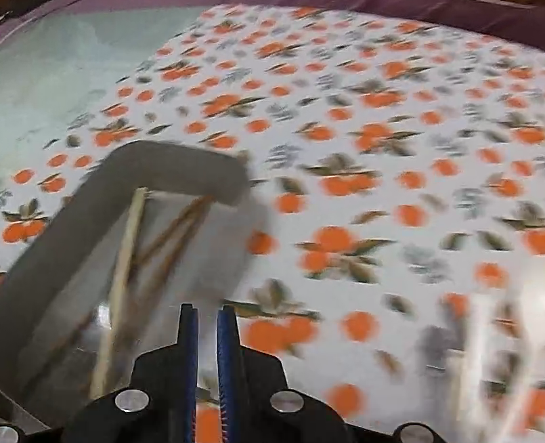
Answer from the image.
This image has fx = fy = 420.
| more distant of the tray at pixel (45, 282) / the surface at (166, 429) | the tray at pixel (45, 282) |
| more distant of the pale chopstick at pixel (472, 370) / the surface at (303, 112) | the surface at (303, 112) |
| more distant of the surface at (77, 12) / the surface at (125, 185) | the surface at (77, 12) |
| distance from camera to the surface at (107, 270) | 0.293 m |
| the surface at (127, 261) distance to camera | 0.289 m |
| the surface at (381, 241) camera depth | 0.295 m |
| Euclidean distance the pale chopstick at pixel (472, 370) to the tray at pixel (45, 282) | 0.292 m |
